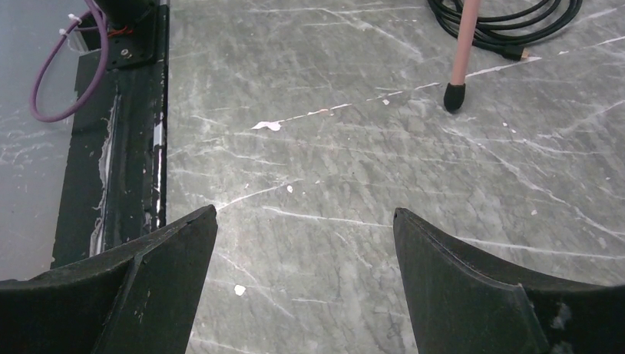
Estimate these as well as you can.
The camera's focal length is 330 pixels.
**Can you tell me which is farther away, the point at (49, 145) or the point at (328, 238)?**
the point at (49, 145)

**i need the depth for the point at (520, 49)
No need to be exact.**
36 centimeters

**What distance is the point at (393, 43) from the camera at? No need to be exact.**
40 centimeters

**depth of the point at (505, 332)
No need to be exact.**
6 centimeters

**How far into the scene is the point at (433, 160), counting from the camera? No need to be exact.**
33 centimeters

